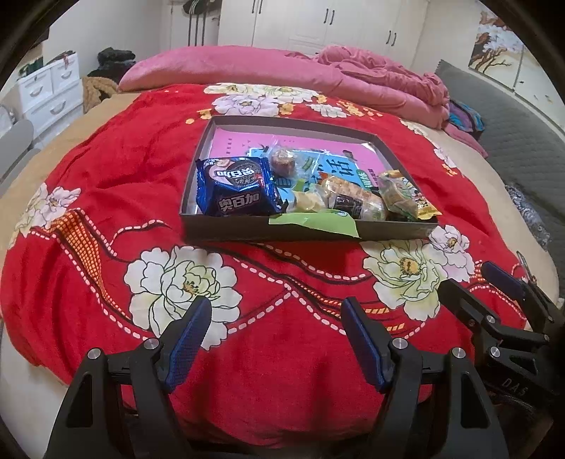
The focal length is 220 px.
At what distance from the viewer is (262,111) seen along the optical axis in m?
0.390

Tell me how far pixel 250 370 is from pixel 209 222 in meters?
0.125

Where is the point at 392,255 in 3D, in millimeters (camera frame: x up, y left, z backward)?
(-15, -128, -222)

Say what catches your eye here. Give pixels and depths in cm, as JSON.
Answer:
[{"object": "yellow packet", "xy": [403, 194], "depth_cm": 21.3}, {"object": "blue cookie pack", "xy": [237, 189], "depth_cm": 16.6}, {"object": "green wrapper", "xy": [318, 222], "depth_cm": 18.4}, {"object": "red blanket", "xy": [106, 198], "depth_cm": 19.2}, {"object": "shallow dark box", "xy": [247, 231], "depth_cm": 19.7}]

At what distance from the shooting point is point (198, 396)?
0.381 ft

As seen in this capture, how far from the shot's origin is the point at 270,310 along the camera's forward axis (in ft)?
0.548

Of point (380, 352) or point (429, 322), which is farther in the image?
point (429, 322)

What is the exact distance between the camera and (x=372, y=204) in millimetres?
228

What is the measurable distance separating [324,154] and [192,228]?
241 mm

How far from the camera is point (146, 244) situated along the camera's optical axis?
0.562ft

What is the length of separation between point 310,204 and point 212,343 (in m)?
0.150

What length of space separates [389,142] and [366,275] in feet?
1.117

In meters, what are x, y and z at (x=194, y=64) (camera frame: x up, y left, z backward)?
(0.564, 0.266, -0.483)

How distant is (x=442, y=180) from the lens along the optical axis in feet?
1.112

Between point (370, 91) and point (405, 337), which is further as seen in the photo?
point (370, 91)

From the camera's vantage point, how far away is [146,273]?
15.6cm

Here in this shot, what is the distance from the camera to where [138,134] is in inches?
11.40

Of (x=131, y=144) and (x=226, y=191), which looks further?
(x=131, y=144)
